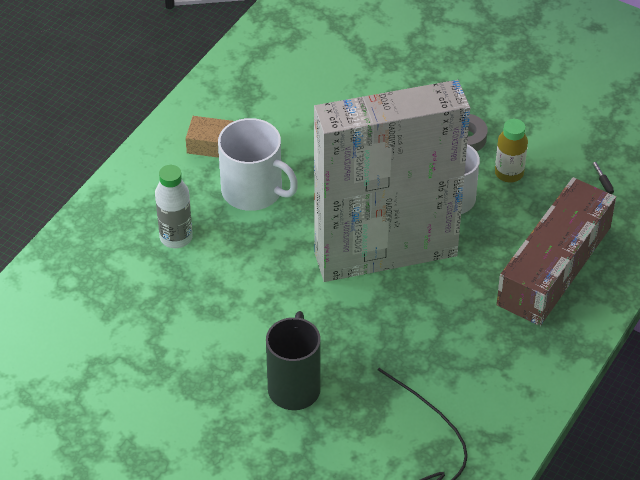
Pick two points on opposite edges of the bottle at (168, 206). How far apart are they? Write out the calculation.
Real size ≈ 4.5 cm
Endpoints: (156, 208), (189, 205)
Size in the image = √((189 - 156)² + (208 - 205)²) = 33 px
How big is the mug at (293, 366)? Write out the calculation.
Real size ≈ 12.3 cm
Endpoints: (293, 317), (293, 409)
Size in the image = 409 - 317 = 92 px
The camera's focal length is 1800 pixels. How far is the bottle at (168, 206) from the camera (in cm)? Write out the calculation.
Distance = focal length · real size / size in the image = 1800 · 4.5 / 33 = 245.5 cm
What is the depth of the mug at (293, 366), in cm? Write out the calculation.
Distance = focal length · real size / size in the image = 1800 · 12.3 / 92 = 240.7 cm
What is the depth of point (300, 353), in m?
2.350
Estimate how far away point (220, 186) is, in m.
2.590
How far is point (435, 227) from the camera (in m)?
2.444
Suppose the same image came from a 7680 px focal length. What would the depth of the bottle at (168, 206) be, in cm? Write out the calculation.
Distance = focal length · real size / size in the image = 7680 · 4.5 / 33 = 1047.3 cm
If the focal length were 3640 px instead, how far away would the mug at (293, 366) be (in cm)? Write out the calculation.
Distance = focal length · real size / size in the image = 3640 · 12.3 / 92 = 486.7 cm
